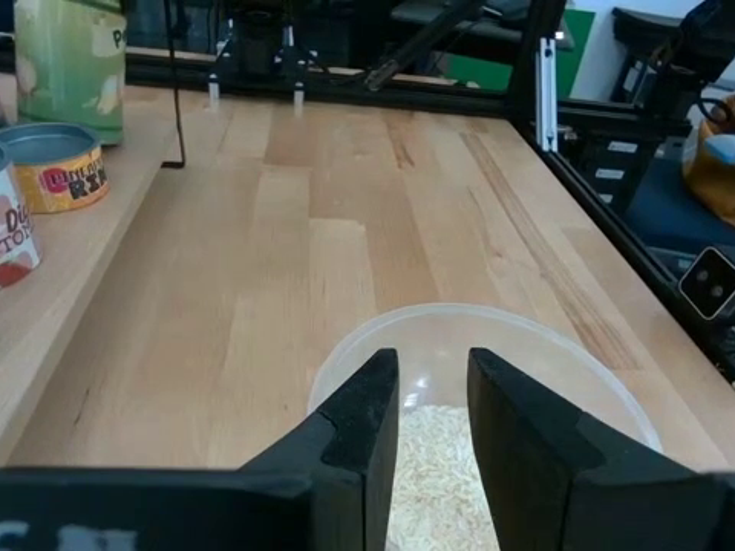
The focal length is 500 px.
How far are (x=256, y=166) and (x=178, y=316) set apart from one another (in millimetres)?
224

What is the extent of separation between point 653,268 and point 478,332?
23.8 cm

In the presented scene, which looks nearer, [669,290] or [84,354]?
[84,354]

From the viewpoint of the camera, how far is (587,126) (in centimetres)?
71.4

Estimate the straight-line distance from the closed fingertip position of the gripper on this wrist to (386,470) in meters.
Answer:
0.033

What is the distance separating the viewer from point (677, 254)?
1.117m

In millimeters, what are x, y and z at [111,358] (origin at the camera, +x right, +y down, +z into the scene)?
(-143, 47, 279)

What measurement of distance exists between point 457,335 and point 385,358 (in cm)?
18.5

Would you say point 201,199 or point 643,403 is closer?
point 643,403

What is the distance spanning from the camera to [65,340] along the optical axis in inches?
9.33

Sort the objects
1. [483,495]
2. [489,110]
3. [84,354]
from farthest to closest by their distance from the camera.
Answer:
[489,110] > [84,354] > [483,495]

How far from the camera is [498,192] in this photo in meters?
0.511

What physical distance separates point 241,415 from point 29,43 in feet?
0.911

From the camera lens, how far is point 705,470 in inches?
10.35

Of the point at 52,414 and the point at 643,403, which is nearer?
the point at 52,414

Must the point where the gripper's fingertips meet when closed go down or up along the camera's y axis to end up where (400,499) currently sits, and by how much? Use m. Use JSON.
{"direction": "down", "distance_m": 0.078}

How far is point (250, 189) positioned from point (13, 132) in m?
0.187

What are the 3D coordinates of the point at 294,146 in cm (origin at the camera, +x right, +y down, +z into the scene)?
(-7.8, -14.0, 54.3)

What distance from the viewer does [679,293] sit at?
0.380 meters

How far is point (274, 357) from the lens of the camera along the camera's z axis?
294 millimetres

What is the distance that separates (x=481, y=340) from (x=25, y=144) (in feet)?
0.961

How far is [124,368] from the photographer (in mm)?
275

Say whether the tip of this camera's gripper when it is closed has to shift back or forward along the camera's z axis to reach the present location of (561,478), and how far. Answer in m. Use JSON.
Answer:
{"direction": "back", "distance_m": 0.049}

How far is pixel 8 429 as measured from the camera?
192mm

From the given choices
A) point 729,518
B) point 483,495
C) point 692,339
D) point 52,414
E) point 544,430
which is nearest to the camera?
point 729,518

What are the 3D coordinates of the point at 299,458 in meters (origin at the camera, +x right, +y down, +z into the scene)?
(-0.008, 0.022, 0.060)

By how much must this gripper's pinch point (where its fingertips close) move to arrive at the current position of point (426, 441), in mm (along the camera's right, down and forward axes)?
(15, 62, 135)
